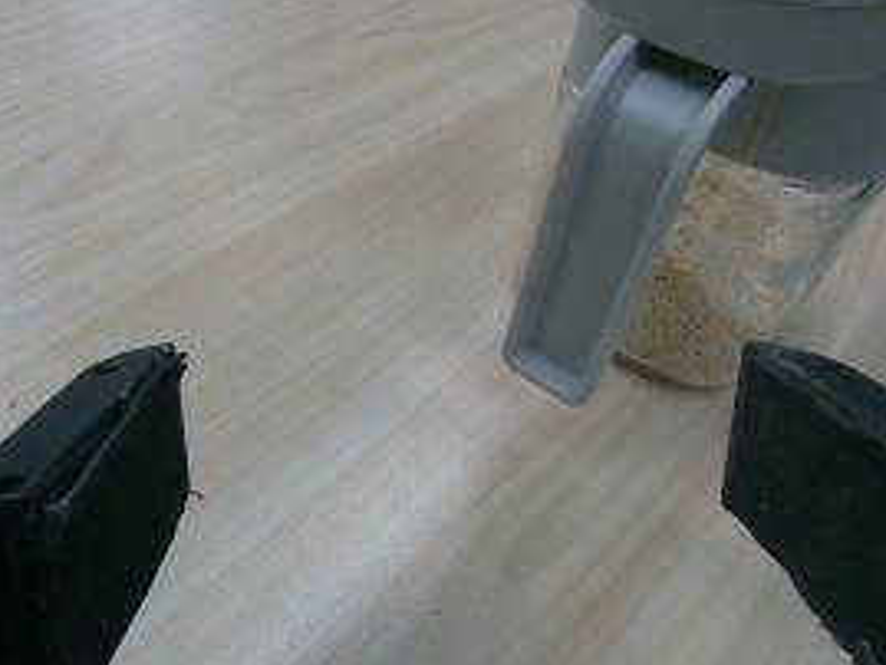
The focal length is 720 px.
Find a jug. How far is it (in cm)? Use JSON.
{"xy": [772, 54], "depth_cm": 10.7}
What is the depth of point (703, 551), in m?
0.157
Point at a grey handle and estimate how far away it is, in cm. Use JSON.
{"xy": [657, 100], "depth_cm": 12.0}
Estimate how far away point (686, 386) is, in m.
0.188
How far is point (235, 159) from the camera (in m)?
0.239
